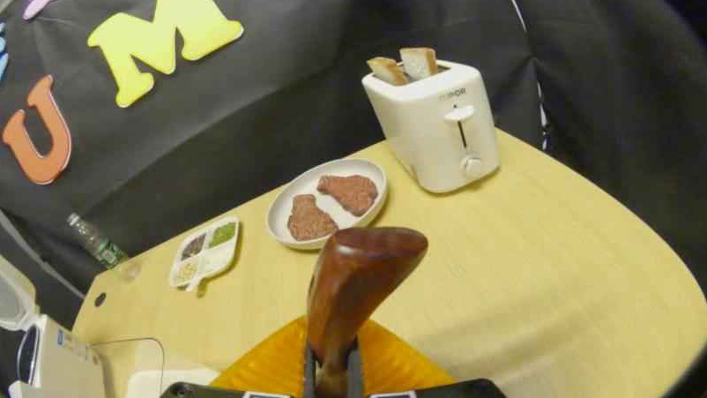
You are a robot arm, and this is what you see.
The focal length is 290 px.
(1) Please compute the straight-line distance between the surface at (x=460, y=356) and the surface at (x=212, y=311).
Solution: 0.326 m
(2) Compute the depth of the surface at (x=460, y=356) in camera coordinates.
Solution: 0.189 m
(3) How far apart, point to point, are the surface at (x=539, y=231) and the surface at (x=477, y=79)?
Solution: 0.206 m
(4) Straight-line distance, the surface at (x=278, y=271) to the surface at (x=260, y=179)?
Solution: 0.351 m
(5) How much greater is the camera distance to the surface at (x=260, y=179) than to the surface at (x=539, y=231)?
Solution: 0.388 m
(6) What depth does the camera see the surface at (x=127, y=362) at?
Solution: 0.269 m
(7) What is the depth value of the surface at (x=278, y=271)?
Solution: 0.363 m
